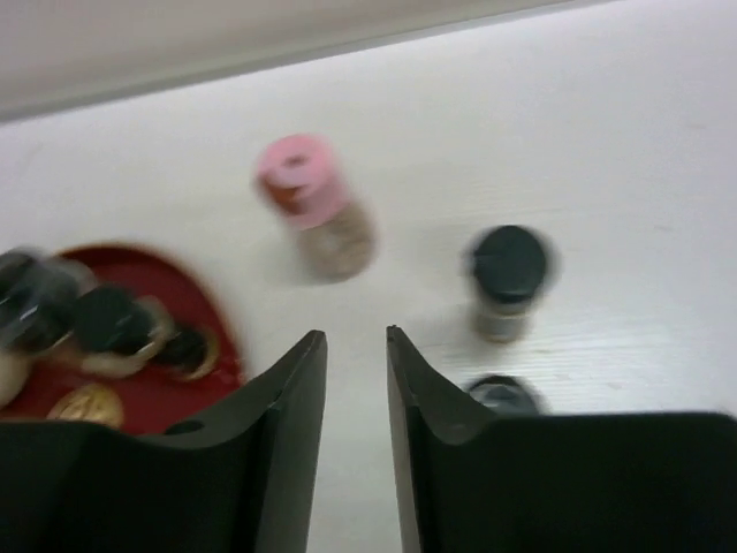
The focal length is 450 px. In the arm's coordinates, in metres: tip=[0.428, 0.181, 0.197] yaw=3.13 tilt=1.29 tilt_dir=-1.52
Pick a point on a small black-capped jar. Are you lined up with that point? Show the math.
Small black-capped jar: pixel (510, 262)
Going straight down, the gripper lands at: (421, 409)
Gap right in the image ≈ 0.059 m
Gap up in the image ≈ 0.053 m
Image right, in the arm's axes = (cos(yaw), sin(yaw)) = (cos(3.13), sin(3.13)) = (-1.000, 0.012)
Image up, in the arm's axes = (-sin(yaw), cos(yaw)) = (-0.012, -1.000)
Move = gap right * image right + gap up * image up = 0.059 * (-1.000, 0.012) + 0.053 * (-0.012, -1.000) = (-0.060, -0.052) m
New position = tip + move = (0.428, 0.181) + (-0.060, -0.052) = (0.368, 0.129) m
Length of the move = sqrt((-0.060)^2 + (-0.052)^2) = 0.079 m
Lined up (within 0.02 m)? 0.079 >= 0.02, so no
